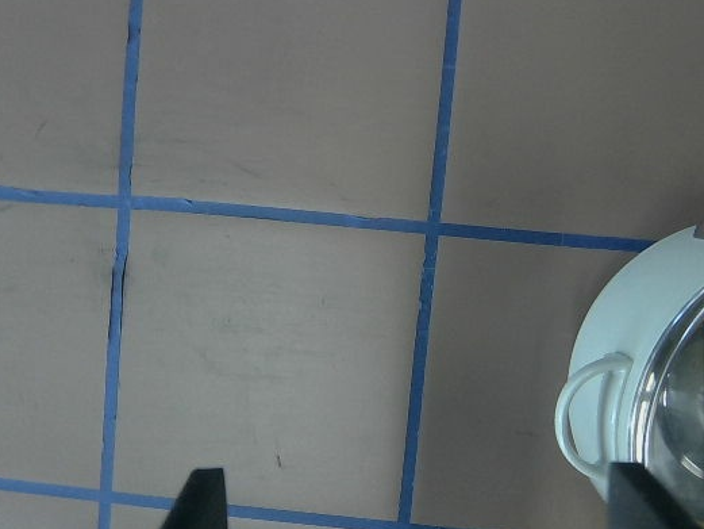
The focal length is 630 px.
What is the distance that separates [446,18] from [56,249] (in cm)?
35.0

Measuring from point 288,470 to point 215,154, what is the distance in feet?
0.834

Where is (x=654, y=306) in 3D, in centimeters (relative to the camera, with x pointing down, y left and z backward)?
(2.5, -17.7, -36.3)

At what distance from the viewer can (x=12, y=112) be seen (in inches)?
19.25

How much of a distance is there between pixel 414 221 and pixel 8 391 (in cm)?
35.2

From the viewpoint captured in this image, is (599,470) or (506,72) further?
(506,72)

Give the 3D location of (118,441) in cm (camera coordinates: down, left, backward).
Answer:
(14.2, 18.7, -50.8)

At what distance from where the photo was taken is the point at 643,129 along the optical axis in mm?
460

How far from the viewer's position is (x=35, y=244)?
1.632ft

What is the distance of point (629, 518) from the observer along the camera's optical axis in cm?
13.3

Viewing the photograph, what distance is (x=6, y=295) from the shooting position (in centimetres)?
50.3

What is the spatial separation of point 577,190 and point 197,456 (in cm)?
36.2

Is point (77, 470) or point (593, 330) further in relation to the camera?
point (77, 470)

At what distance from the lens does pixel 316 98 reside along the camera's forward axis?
47.3cm

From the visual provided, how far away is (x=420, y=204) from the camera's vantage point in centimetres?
47.5

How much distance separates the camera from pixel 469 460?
0.491m

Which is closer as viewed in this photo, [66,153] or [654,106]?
[654,106]

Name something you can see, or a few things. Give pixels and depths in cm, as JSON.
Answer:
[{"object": "pot", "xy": [623, 319], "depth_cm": 38.6}]
